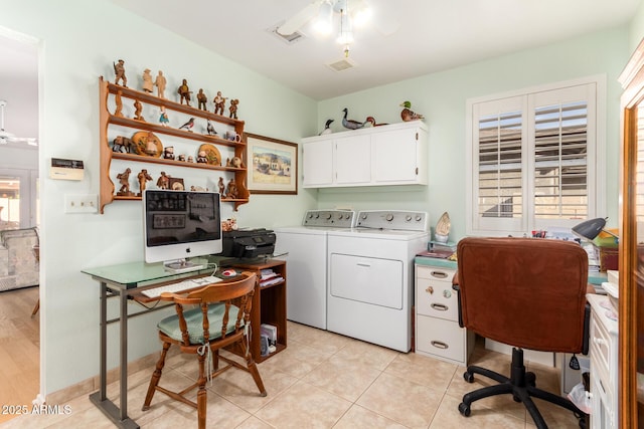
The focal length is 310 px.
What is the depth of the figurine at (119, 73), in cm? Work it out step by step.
Edges: (120, 59), (122, 86)
Physical span: about 17.4 cm
Span in pixels = sqrt((122 - 120)^2 + (86 - 59)^2) = 27 px
Depth = focal length * physical span / span in pixels = 310 * 17.4 / 27 = 199.8 cm
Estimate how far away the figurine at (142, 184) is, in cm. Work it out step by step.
Edges: (151, 176), (138, 195)
Physical span: about 15.9 cm
Span in pixels = sqrt((151 - 138)^2 + (195 - 176)^2) = 23 px
Depth = focal length * physical span / span in pixels = 310 * 15.9 / 23 = 214.3 cm
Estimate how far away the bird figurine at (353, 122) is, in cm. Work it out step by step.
Edges: (342, 110), (364, 126)
Physical span: about 28.7 cm
Span in pixels = sqrt((364 - 342)^2 + (126 - 110)^2) = 27 px
Depth = focal length * physical span / span in pixels = 310 * 28.7 / 27 = 329.5 cm
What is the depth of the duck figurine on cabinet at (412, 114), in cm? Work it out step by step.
Edges: (400, 117), (424, 117)
Physical span: about 22.2 cm
Span in pixels = 424 - 400 = 24 px
Depth = focal length * physical span / span in pixels = 310 * 22.2 / 24 = 286.8 cm
